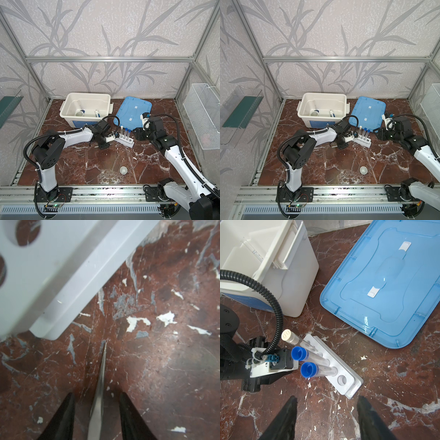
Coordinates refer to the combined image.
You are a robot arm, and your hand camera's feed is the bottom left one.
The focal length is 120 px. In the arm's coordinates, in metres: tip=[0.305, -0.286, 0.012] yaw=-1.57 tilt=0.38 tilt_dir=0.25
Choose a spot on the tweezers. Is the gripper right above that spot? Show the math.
Tweezers: pixel (102, 366)
Spot straight below the gripper: (97, 397)
Offset right in the picture: about 0.004 m
Offset up in the picture: about 0.024 m
Picture right, in the arm's axes = (cos(yaw), sin(yaw)) = (cos(-1.57), sin(-1.57)) = (0.001, -1.000)
Picture up, in the arm's axes = (-sin(yaw), cos(yaw)) = (1.000, 0.001)
Move = offset right * picture right + offset up * picture up = 0.004 * (0.001, -1.000) + 0.024 * (1.000, 0.001) = (0.024, -0.004) m
Goal = tip + move = (0.305, -0.286) + (0.024, -0.004) = (0.329, -0.290) m
Length of the move = sqrt(0.024^2 + (-0.004)^2) = 0.024 m
Lined up (within 0.02 m)? 0.024 >= 0.02, so no
